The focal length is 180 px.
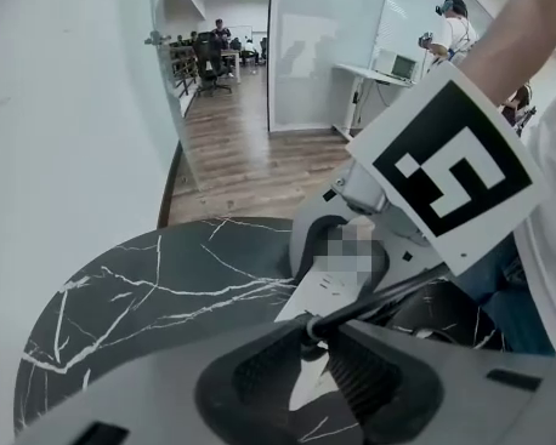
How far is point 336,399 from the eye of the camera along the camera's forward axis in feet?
0.37

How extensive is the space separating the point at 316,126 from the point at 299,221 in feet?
7.45

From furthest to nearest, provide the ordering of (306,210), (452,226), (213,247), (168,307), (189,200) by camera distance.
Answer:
(189,200) > (213,247) > (168,307) > (306,210) > (452,226)

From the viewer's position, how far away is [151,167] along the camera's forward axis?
1.07m

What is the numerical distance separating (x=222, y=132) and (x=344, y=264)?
2.27 meters

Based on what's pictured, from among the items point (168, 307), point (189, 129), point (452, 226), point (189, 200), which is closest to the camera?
point (452, 226)

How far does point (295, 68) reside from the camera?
5.045 feet

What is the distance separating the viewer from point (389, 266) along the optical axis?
11.6cm

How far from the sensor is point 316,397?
4.63 inches

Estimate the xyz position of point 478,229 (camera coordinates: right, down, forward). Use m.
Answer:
(0.083, 0.002, 0.049)

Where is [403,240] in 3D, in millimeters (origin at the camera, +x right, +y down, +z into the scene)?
(84, 12, 104)

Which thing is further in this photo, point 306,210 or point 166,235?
point 166,235

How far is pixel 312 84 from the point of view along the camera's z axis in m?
1.67

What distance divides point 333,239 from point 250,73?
16.676 ft

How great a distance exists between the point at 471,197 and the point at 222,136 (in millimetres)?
2248

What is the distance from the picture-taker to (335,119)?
2002 mm

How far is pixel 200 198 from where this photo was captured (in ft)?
4.48

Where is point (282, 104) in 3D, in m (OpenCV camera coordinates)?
(0.009, -1.273, 1.819)

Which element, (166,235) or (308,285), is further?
(166,235)

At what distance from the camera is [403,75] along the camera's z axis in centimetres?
145.0

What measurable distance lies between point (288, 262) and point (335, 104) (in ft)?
7.46

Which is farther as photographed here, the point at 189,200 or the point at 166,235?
the point at 189,200

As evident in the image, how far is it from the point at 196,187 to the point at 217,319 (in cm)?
145.6
